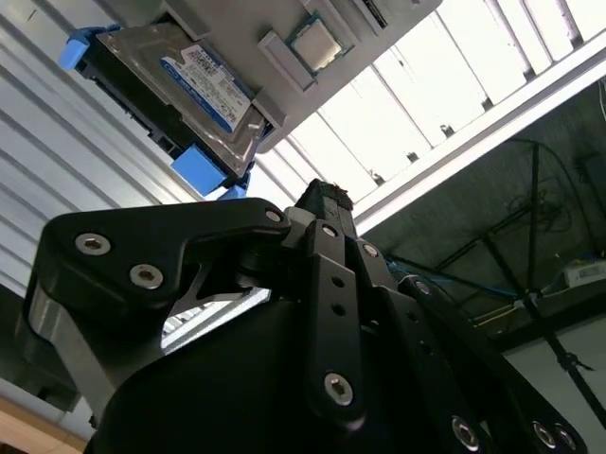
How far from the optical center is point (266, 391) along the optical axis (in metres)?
0.066

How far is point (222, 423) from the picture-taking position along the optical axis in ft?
0.188

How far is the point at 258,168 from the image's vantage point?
386 millimetres

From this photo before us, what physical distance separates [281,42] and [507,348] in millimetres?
1761

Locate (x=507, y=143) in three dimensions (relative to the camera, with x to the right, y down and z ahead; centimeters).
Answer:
(66.1, -26.4, 119.7)

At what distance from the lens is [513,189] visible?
127.7 centimetres

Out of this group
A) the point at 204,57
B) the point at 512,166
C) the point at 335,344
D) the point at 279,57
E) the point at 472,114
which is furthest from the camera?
the point at 512,166

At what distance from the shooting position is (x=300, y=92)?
1.066ft

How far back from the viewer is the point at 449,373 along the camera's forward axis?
3.11 inches

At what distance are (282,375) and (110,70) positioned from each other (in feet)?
0.611

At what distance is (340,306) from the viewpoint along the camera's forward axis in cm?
8.5

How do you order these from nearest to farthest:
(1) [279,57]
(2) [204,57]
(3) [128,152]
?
(2) [204,57]
(1) [279,57]
(3) [128,152]

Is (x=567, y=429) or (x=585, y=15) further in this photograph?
(x=585, y=15)

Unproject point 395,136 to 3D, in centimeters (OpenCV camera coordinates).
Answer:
(9.1, -8.6, 36.2)

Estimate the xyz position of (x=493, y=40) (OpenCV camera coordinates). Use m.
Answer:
(0.163, -0.157, 0.314)

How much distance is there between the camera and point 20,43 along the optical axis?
0.331m

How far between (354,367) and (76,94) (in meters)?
0.391

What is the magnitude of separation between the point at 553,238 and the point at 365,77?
1.364 m

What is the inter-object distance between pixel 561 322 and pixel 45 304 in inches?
75.65

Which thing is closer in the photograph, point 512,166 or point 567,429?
point 567,429

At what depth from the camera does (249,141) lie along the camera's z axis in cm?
26.0

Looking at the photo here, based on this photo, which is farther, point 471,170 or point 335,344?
point 471,170

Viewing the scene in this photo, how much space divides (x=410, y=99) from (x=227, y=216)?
0.960 ft
